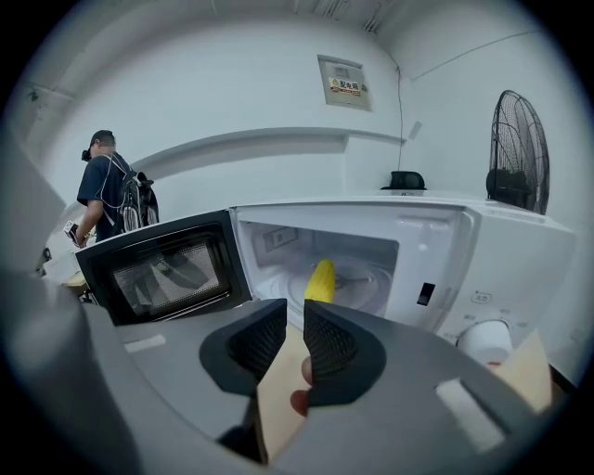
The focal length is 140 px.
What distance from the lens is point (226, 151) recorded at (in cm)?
92.3

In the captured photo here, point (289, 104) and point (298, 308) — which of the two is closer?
point (298, 308)

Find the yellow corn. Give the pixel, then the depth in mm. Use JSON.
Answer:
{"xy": [320, 281], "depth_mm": 256}

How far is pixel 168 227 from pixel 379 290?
17.59 inches

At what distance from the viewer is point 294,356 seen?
0.673 feet

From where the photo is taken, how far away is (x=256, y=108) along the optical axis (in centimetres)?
75.4

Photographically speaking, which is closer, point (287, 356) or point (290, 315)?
point (287, 356)

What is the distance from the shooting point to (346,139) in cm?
101.4

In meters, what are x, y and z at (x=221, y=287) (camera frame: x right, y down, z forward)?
(-0.185, 0.130, 0.303)

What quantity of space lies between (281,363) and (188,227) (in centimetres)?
30.5

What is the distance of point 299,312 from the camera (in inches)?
10.05

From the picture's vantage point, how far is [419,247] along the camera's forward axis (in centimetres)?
8.8

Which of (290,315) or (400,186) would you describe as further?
(400,186)

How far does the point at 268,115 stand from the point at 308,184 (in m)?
0.597

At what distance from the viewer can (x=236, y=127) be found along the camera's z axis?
0.769 metres

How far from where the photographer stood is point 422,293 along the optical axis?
0.305 feet

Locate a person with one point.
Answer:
(97, 186)

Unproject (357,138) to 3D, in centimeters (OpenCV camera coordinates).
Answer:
(50.1, -79.5, 99.3)

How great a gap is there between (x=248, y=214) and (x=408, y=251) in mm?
244
